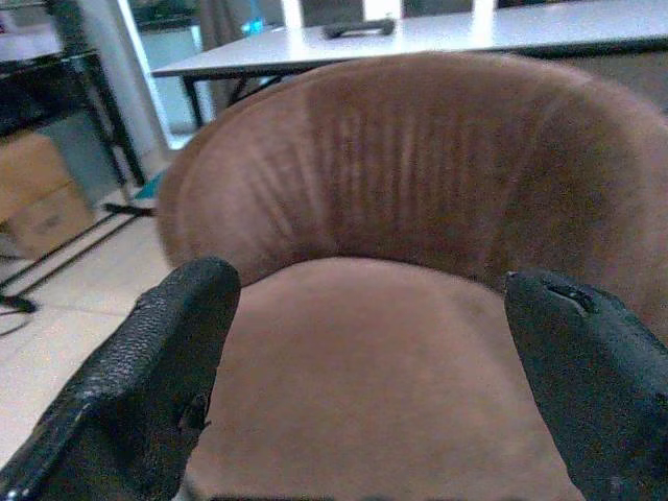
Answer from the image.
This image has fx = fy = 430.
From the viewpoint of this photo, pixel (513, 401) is 0.548 meters away.
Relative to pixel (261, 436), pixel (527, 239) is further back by 0.104 meters.
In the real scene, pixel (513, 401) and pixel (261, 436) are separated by 0.329 meters, point to point.
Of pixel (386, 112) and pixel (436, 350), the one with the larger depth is pixel (386, 112).
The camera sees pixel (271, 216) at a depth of 0.833 meters.
